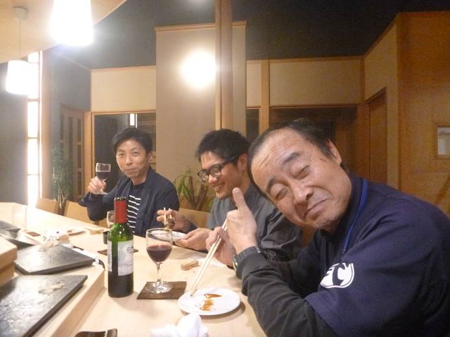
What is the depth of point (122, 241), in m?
0.778
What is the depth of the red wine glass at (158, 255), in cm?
83.7
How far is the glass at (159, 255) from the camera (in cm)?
83.7
